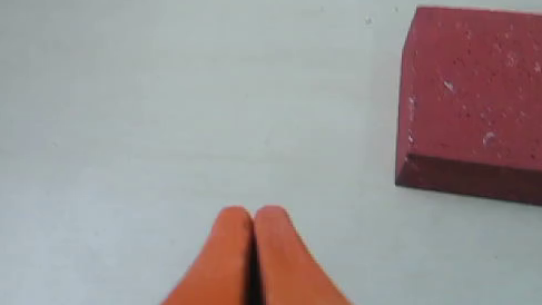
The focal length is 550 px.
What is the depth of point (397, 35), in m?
0.42
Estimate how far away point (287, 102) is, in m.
0.40
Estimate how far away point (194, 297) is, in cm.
8.1
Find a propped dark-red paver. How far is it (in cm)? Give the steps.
Location: (501, 96)
Edge pixels: (498, 199), (511, 12)
Span in the image = √((511 − 498)² + (199 − 12)²) = 187 px
True span ≈ 12.3 cm
Depth = focal length × true span ÷ span in the image = 550 × 12.3 ÷ 187 = 36.2 cm
